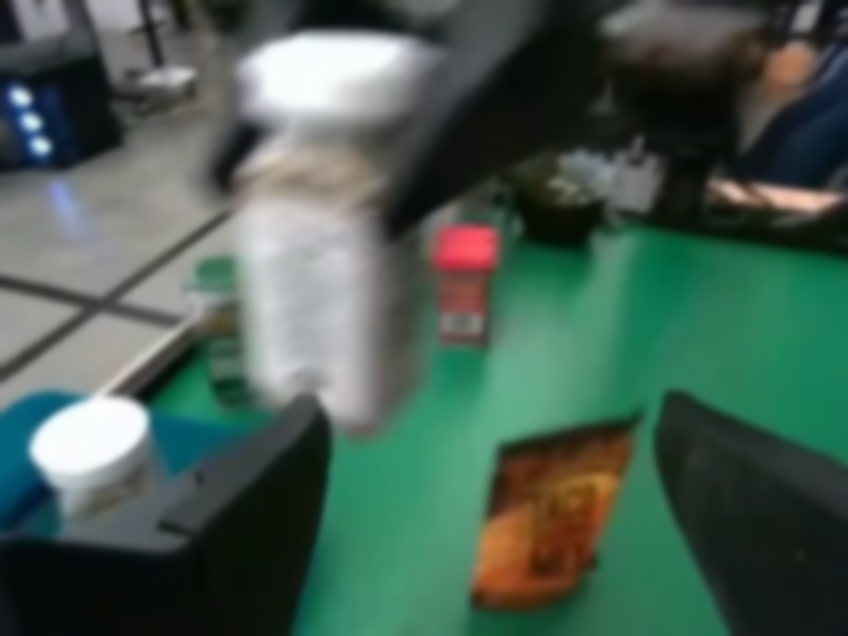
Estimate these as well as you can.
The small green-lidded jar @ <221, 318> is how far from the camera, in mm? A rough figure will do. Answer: 374 mm
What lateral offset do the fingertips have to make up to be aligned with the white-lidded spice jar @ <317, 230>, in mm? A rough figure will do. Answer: Left 40 mm
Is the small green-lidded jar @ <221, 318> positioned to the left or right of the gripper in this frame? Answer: Left
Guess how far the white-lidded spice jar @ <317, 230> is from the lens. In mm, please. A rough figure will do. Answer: 139 mm
